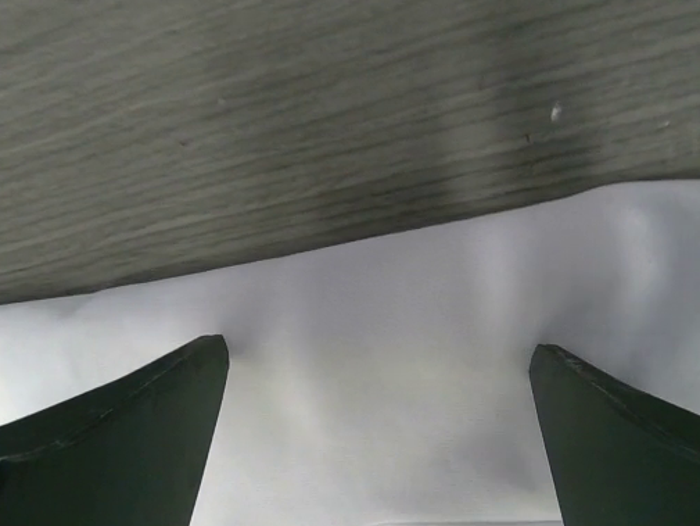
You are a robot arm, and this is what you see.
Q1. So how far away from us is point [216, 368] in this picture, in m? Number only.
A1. 0.145

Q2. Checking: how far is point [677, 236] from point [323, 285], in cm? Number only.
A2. 9.7

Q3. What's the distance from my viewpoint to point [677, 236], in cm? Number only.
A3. 13.3

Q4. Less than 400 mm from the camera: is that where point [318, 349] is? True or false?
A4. True

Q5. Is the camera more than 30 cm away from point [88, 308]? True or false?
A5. False

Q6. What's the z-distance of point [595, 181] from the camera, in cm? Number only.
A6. 13.6

